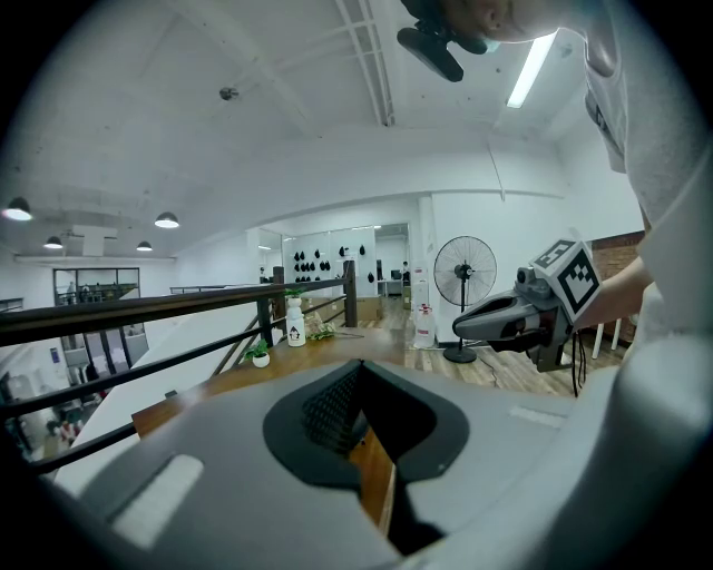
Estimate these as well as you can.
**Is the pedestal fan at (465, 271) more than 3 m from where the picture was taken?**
no

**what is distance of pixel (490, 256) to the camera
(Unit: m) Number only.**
1.51

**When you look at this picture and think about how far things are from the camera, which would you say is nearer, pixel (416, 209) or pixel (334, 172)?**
pixel (334, 172)

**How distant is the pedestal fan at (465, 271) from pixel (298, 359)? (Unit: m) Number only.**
1.85

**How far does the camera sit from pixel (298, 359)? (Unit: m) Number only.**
0.62

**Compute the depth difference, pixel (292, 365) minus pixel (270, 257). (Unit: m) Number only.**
-3.59

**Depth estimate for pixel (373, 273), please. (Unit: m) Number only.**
4.08

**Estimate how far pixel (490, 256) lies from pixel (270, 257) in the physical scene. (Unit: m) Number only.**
4.62

